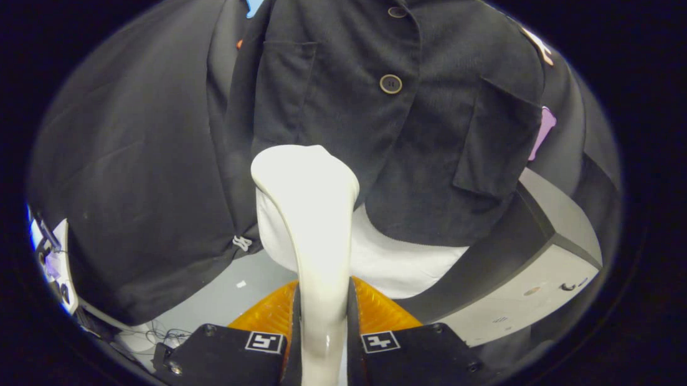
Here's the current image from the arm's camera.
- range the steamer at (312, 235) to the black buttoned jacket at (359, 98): 6.5 inches
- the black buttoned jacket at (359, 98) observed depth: 7.7 inches
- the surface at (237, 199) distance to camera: 43.9 inches
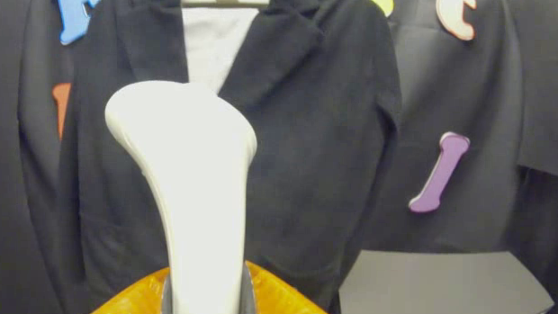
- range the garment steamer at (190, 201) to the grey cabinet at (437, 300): 19.7 inches
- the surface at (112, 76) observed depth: 11.8 inches
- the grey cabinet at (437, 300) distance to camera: 15.8 inches
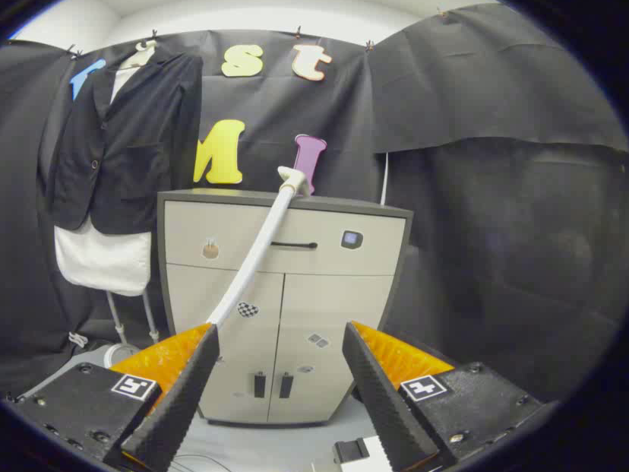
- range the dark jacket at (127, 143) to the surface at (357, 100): 39.5 inches
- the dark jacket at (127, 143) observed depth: 17.0 inches
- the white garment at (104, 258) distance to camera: 17.3 inches
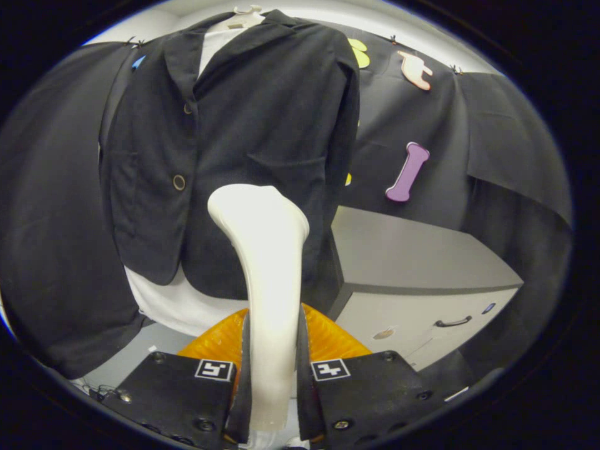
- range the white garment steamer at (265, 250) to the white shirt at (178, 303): 11.7 inches
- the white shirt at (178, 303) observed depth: 11.8 inches
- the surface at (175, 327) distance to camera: 12.9 inches
